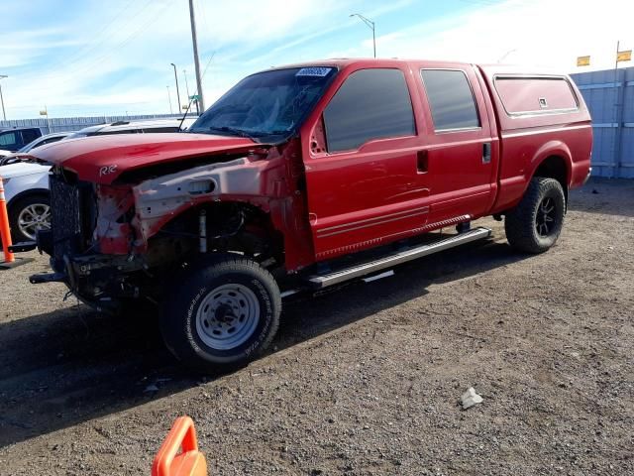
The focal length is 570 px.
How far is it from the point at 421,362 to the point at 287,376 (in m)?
0.95

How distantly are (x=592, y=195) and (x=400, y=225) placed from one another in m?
7.52

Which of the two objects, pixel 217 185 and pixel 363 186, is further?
pixel 363 186

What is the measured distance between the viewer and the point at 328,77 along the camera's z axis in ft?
14.8

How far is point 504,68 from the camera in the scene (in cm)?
604

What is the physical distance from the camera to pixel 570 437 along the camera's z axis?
3.04 m

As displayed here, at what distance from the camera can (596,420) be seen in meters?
3.19

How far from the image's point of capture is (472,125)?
17.8 feet

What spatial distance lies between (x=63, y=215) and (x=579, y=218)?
24.4ft

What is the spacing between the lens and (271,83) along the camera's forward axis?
4.93 meters

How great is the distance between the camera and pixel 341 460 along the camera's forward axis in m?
2.92

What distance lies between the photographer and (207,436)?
126 inches

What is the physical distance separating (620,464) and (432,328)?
1.92 metres

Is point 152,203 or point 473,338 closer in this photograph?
point 152,203

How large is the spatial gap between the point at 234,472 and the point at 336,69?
3.08m

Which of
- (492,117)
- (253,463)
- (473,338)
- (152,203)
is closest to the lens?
(253,463)

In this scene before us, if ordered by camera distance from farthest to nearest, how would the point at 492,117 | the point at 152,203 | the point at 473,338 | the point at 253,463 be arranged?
the point at 492,117 > the point at 473,338 > the point at 152,203 > the point at 253,463

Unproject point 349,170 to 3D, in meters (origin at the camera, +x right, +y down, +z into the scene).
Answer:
(0.25, -0.52, 4.39)

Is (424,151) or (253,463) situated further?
(424,151)

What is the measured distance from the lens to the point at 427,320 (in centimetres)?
477

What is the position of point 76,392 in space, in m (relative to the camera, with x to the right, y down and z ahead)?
(-1.62, 1.04, 3.83)

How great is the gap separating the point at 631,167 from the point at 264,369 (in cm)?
1185

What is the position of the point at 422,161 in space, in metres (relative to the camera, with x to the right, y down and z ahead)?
(0.92, -0.67, 4.95)
